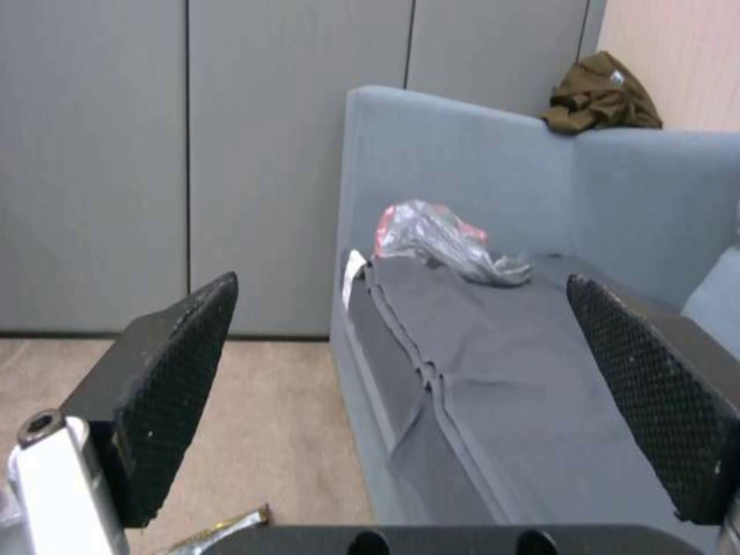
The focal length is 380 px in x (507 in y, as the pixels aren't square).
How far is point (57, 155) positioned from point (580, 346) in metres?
1.221

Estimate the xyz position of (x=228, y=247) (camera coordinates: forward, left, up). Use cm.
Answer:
(113.0, 43.0, 6.7)

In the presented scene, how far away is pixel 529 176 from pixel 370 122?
19.08 inches

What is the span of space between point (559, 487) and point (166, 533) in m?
0.620

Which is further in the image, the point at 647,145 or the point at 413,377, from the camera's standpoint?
the point at 647,145

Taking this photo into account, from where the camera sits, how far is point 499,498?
307 mm

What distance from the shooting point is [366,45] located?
1.063m

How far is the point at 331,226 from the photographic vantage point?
3.912ft

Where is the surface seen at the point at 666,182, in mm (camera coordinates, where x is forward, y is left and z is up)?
(861, -670, 164)

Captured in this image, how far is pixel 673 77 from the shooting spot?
3.322ft

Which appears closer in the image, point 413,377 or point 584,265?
point 413,377

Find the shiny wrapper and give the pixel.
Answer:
[219,530]

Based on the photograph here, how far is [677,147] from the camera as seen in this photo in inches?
33.46

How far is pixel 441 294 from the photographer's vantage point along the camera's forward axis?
67.2 centimetres

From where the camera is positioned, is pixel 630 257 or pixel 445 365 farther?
pixel 630 257

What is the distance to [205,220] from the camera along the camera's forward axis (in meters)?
1.091

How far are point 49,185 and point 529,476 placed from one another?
1204mm

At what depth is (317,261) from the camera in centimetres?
121.6
